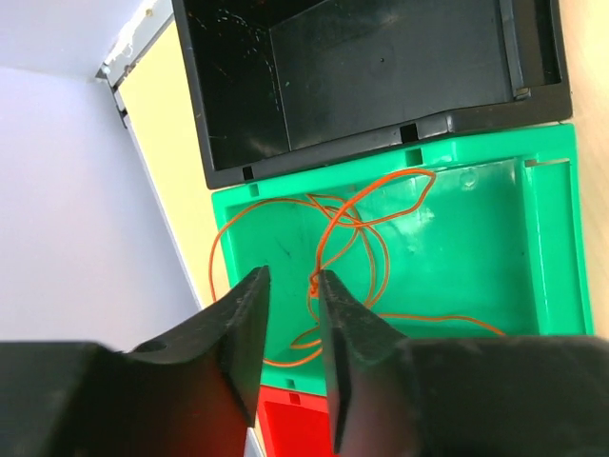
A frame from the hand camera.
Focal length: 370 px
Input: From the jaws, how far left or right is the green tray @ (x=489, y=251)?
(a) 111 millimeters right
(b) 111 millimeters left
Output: a
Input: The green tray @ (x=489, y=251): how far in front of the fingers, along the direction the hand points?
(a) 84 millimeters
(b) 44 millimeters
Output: b
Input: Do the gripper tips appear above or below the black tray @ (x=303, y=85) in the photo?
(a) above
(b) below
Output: b
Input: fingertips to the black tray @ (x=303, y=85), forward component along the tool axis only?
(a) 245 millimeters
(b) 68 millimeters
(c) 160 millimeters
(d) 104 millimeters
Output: c
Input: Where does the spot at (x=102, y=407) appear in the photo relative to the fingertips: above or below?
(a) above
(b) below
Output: b
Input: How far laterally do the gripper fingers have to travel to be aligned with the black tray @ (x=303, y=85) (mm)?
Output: 4 millimeters right
